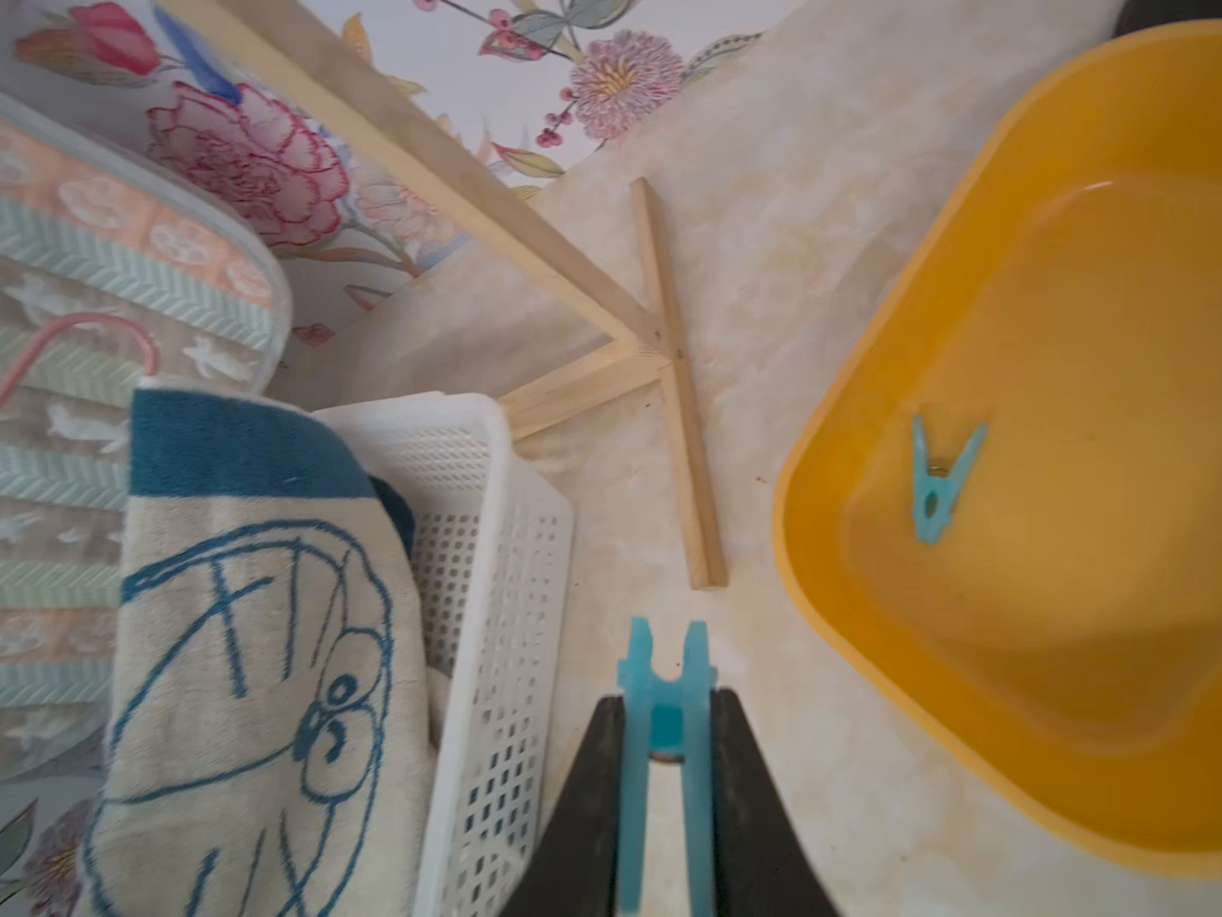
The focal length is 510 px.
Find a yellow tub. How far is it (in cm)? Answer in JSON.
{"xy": [1137, 715], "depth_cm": 18.6}
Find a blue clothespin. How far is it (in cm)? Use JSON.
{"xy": [666, 727], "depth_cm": 9.5}
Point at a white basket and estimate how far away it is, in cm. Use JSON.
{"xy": [503, 604], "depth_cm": 25.7}
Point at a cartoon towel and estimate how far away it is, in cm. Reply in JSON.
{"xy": [265, 635], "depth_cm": 26.7}
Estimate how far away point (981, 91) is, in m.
0.283
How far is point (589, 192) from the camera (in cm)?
42.7
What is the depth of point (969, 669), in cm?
21.4
